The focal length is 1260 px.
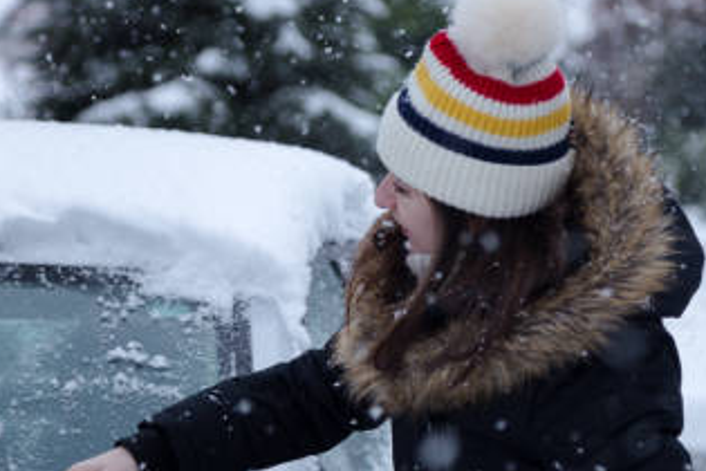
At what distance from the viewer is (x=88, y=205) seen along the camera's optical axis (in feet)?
7.77

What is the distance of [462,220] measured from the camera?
5.50 feet

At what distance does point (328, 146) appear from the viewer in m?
8.49

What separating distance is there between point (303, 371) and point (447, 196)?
1.52ft

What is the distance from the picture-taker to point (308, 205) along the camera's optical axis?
2633 mm

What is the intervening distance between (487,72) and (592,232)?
0.25 metres

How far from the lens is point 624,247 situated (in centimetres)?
159

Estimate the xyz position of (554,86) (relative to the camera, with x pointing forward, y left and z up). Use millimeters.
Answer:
(1645, -265, 196)

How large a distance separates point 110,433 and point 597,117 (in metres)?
0.98

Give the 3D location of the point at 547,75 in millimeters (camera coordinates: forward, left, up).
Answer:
(1637, -255, 210)

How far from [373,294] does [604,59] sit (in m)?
18.0

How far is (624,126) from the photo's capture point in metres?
1.74

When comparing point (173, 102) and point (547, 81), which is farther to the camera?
point (173, 102)

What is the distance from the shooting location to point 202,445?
6.10 feet

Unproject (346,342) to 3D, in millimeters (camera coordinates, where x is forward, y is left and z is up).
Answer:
(1828, 9, -154)

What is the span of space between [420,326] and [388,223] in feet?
0.83

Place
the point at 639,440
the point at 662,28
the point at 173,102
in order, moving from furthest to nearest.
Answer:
the point at 662,28, the point at 173,102, the point at 639,440

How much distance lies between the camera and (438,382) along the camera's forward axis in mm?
1612

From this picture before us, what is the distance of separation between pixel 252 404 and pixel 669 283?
2.18ft

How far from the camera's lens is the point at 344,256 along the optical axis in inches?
114

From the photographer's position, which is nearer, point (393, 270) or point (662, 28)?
point (393, 270)

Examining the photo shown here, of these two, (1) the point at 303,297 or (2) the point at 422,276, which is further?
(1) the point at 303,297

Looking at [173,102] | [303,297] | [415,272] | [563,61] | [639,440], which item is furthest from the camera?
[563,61]
